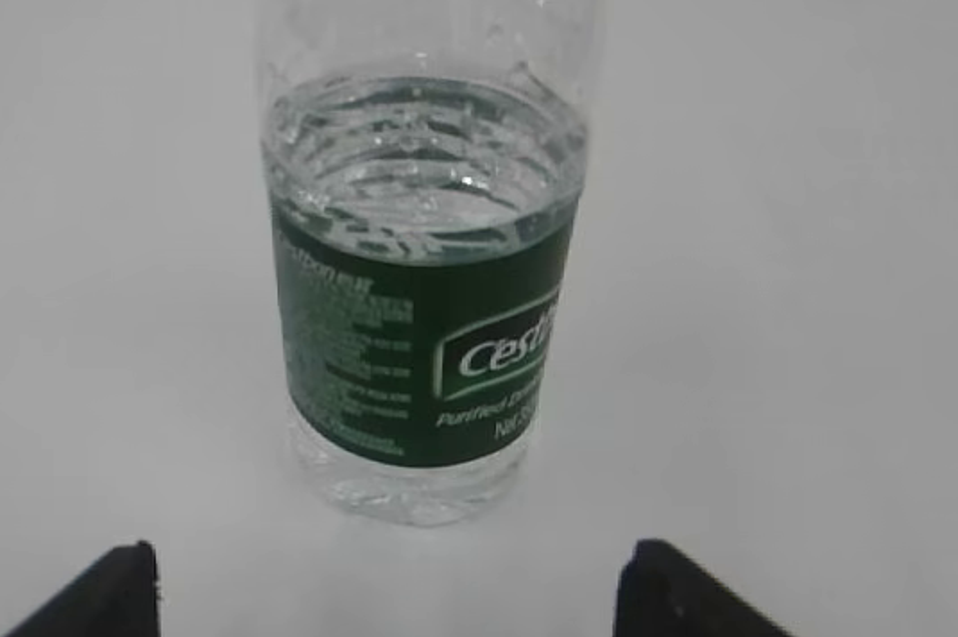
### For alignment with the bottle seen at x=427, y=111, how should the TCP move across and up or down in its own frame? Use centimeters.
Right by 0.9 cm and up by 5.5 cm.

### Determine if the end effector, advanced 6 cm along its pointing direction, would still be short of the bottle.
No.

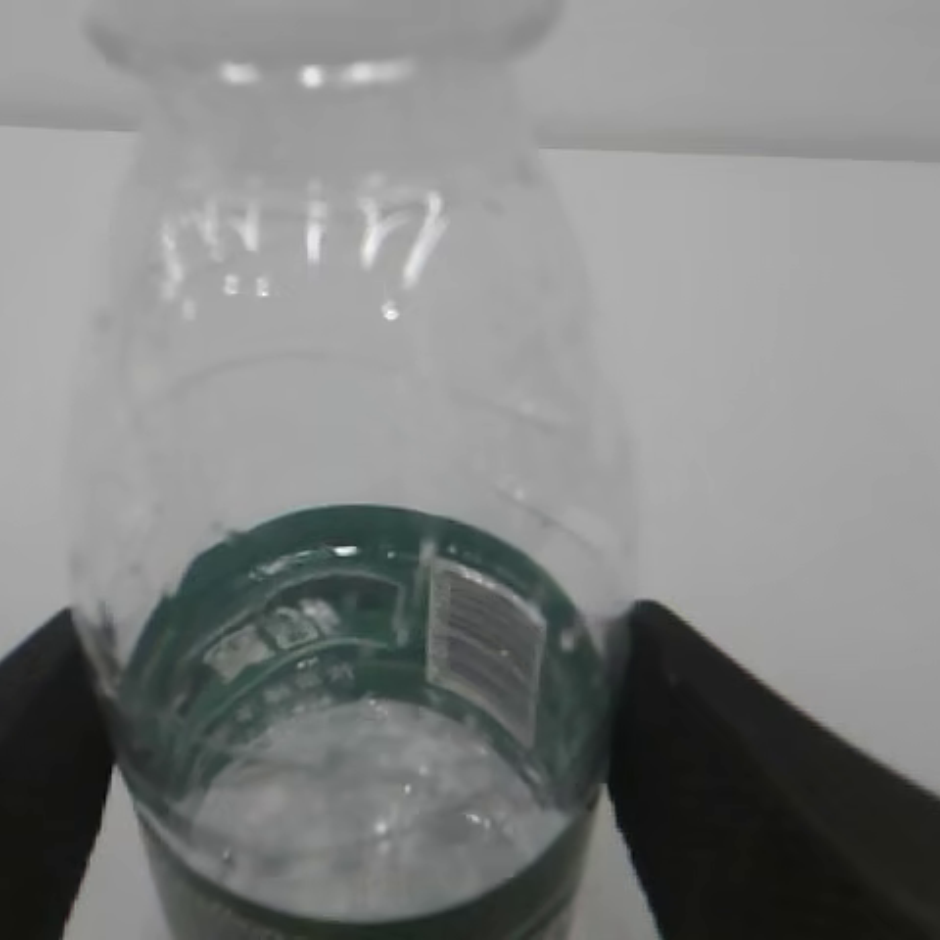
### Determine if the end effector, advanced 20 cm along its pointing direction, would still be short of the bottle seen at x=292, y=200.
Yes.

